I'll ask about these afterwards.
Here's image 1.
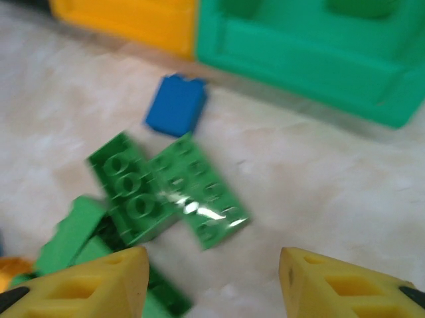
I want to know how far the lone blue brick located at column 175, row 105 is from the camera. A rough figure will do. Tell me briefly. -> Somewhere near 17 centimetres.
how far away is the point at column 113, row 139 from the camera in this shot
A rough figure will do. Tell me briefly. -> It's 17 centimetres away.
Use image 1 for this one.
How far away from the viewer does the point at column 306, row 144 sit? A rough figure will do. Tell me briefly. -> Around 16 centimetres.
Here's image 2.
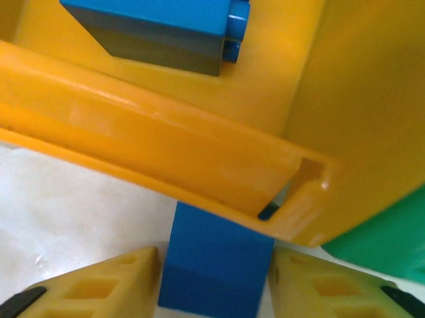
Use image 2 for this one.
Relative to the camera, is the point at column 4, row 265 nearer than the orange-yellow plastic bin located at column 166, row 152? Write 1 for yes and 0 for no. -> 0
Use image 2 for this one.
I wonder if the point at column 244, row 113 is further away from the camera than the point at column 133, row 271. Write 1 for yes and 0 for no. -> 1
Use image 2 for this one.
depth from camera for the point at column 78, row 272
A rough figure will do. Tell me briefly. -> I'd estimate 7 centimetres.
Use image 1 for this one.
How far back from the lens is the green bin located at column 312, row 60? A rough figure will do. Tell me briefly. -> I'd estimate 13 centimetres.
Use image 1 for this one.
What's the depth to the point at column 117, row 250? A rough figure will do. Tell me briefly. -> Estimated at 15 centimetres.
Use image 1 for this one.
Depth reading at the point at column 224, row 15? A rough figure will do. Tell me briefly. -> It's roughly 14 centimetres from the lens.
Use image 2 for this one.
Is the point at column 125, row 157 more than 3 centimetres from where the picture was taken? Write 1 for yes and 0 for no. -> 1
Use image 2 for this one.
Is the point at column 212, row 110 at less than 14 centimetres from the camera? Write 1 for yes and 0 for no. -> 1
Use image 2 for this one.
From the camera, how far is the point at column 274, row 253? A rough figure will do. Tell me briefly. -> I'd say 8 centimetres.
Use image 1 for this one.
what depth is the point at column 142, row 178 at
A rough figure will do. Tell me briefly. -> 16 centimetres.
